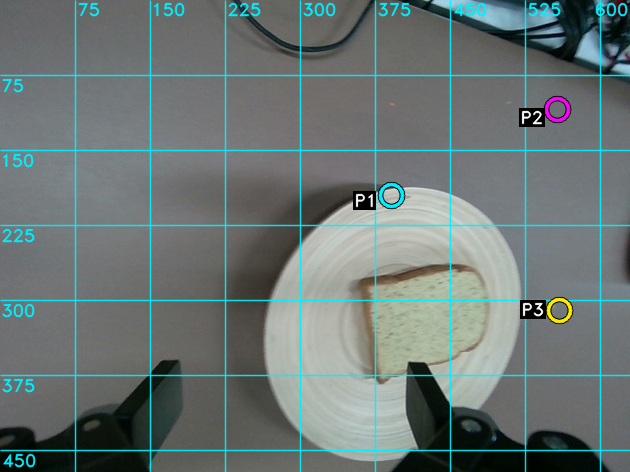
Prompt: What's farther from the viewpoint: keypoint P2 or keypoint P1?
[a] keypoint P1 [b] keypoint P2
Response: b

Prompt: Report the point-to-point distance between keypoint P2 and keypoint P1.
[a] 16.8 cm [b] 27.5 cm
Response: b

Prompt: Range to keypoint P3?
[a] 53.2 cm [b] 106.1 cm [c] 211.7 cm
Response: a

